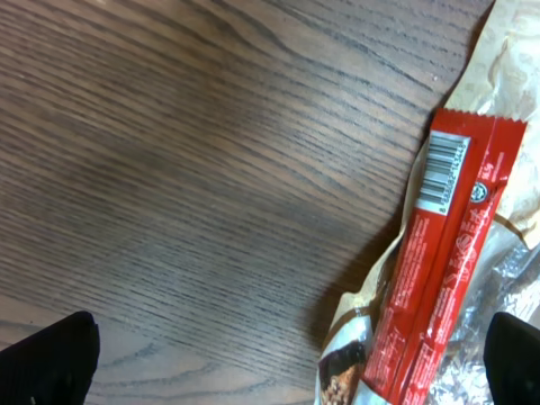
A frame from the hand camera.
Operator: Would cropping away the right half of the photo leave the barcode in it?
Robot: no
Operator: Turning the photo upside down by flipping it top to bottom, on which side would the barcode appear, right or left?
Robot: right
